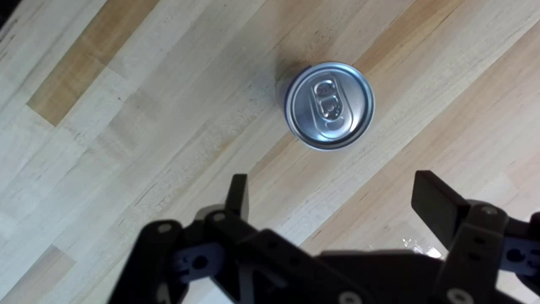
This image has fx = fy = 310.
1. How broad is the can in millimetres?
Probably around 53 millimetres.
